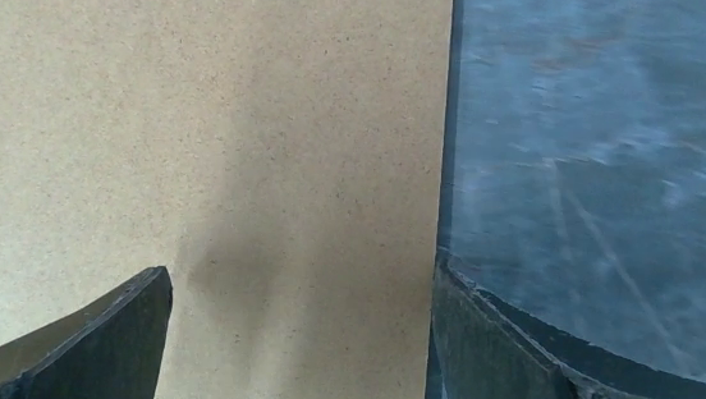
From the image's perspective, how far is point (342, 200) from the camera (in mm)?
159

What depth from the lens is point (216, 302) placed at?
0.542 feet

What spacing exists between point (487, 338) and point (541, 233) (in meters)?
0.053

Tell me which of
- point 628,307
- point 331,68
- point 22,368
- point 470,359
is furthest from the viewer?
point 331,68

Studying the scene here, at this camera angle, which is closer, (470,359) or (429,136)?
(470,359)

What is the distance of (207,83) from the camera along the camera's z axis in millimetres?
166

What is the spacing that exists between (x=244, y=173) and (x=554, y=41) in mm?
91

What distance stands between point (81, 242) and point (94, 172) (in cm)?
2.3

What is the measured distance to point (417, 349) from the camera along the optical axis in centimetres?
15.6

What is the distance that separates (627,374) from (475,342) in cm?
3.4

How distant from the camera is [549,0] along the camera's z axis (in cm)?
14.7

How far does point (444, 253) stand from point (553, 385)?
0.079m

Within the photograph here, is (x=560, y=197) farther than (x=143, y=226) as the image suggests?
No

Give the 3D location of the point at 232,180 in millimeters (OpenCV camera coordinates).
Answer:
(-37, -6, 164)

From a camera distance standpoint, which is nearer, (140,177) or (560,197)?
(560,197)

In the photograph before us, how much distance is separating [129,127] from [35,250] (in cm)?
5.3

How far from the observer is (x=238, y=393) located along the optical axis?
16.5cm

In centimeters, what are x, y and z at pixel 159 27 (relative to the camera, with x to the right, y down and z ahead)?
(-6.1, -5.4, 16.9)

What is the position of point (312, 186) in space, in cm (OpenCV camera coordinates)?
(-1.2, -0.4, 16.1)

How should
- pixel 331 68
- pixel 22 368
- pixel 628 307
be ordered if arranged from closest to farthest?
pixel 22 368, pixel 628 307, pixel 331 68

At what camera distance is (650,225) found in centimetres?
13.9

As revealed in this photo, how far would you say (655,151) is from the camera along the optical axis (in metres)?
0.139

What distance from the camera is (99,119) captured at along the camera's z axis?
171mm
